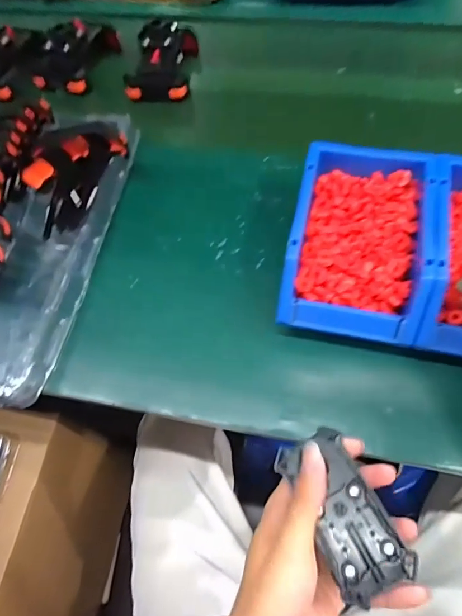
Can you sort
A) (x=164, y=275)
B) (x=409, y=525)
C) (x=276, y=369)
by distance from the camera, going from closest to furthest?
(x=409, y=525)
(x=276, y=369)
(x=164, y=275)

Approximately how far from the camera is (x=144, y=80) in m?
0.566

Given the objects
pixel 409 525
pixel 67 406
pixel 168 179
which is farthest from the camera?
pixel 67 406

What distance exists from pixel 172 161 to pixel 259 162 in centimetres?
11.2

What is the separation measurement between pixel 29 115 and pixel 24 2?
462mm

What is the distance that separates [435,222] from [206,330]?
9.38 inches

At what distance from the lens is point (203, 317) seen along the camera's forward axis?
424 millimetres

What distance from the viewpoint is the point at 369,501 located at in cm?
27.8

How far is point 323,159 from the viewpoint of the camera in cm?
39.6

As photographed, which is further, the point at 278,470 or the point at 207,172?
the point at 207,172

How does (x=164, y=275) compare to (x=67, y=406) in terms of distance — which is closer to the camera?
(x=164, y=275)

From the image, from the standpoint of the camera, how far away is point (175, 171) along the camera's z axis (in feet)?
1.639

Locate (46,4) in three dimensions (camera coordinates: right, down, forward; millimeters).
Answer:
(-354, -582, 762)

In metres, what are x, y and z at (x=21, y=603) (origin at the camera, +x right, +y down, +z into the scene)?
(-0.257, 0.364, 0.489)

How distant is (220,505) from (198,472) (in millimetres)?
49

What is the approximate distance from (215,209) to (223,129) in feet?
0.497

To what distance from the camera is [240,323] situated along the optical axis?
416 mm

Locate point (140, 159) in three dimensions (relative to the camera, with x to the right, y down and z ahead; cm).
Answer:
(-11.6, -19.1, 51.3)

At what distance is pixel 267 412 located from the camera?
1.206ft

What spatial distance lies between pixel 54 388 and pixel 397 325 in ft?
1.067

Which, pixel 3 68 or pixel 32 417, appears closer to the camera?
pixel 32 417

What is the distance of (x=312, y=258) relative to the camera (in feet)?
1.201

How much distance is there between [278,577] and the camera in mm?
239
